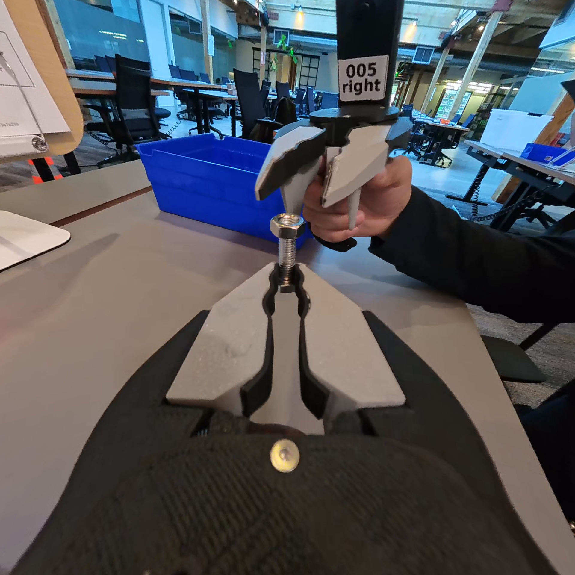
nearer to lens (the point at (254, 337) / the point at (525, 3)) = The point at (254, 337)
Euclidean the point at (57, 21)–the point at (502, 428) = 6657 mm
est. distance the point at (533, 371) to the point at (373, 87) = 570 mm
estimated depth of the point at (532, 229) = 2862 mm
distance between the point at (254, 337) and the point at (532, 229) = 4095 mm
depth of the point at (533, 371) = 456 mm
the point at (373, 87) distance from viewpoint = 200 mm
